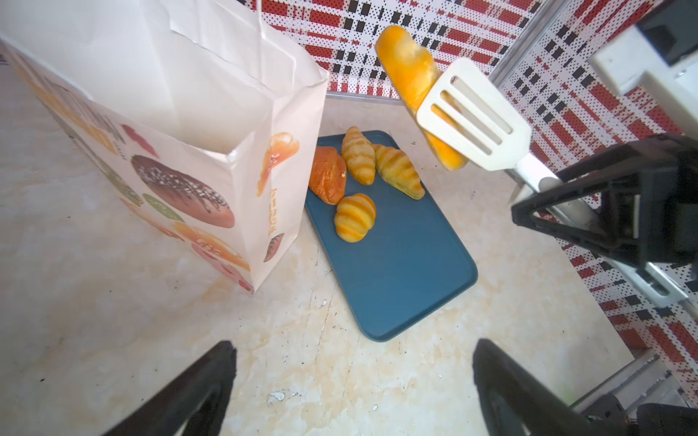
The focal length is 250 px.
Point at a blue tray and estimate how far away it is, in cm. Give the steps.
Pixel: (401, 271)
Opposite edges: (367, 186), (426, 315)
Span in the image = √((426 - 367)² + (315 - 186)²) = 142 px
Actual span ≈ 24.6 cm
Depth = focal length × actual span / span in the image = 250 × 24.6 / 142 = 43.3 cm
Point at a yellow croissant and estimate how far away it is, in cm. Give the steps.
Pixel: (357, 149)
Opposite edges: (347, 130), (371, 183)
Span in the image = √((371 - 347)² + (183 - 130)²) = 58 px
Actual span ≈ 12.2 cm
Depth = focal length × actual span / span in the image = 250 × 12.2 / 58 = 52.6 cm
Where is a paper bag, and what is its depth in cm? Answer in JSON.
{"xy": [185, 94], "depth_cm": 28.7}
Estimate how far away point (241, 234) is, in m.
0.20
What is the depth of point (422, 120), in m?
0.21
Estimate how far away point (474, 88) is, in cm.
19.0
